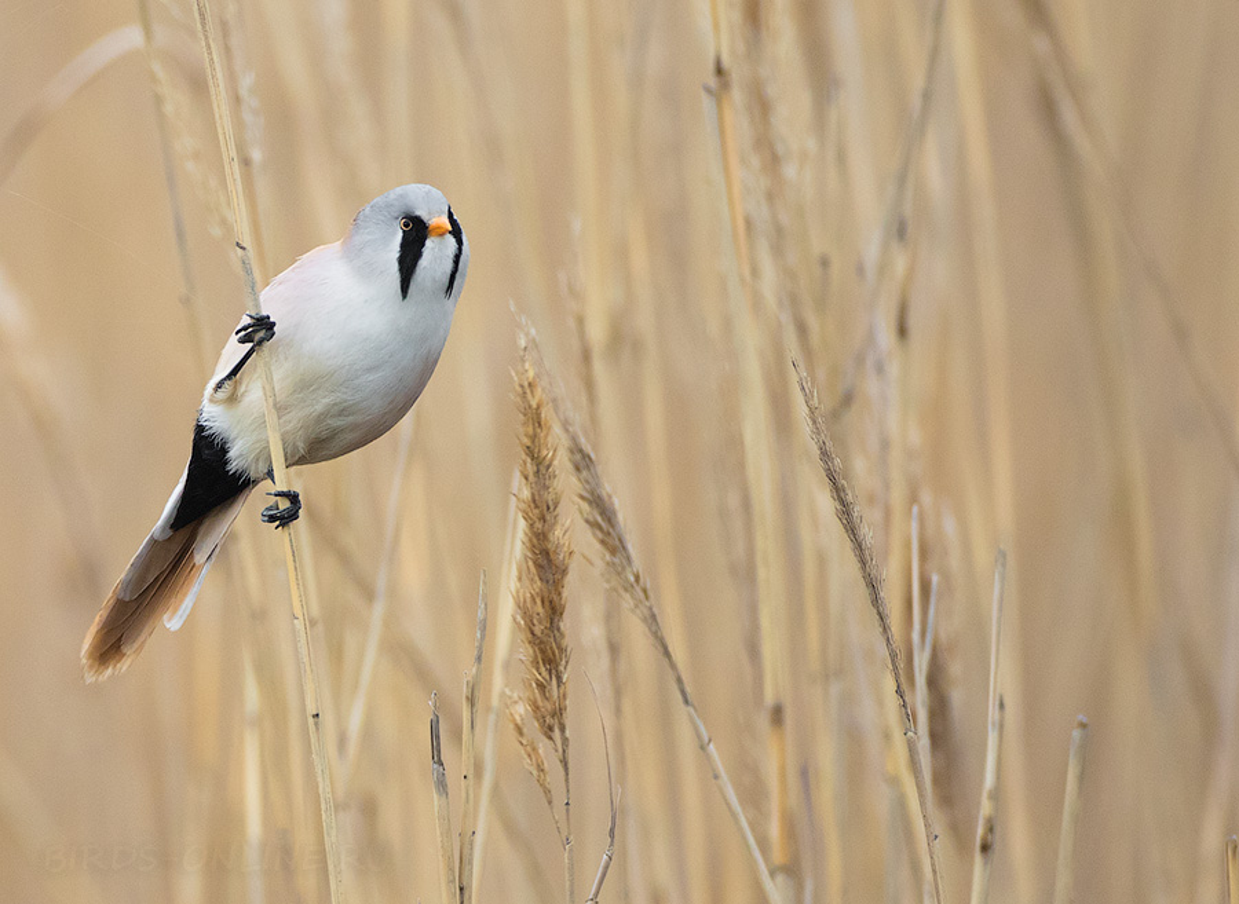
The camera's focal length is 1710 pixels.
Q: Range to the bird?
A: 0.384 metres, roughly.
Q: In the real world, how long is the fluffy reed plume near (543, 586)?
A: It's 0.142 metres long.
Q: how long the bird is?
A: I'd put the bird at 0.137 metres.
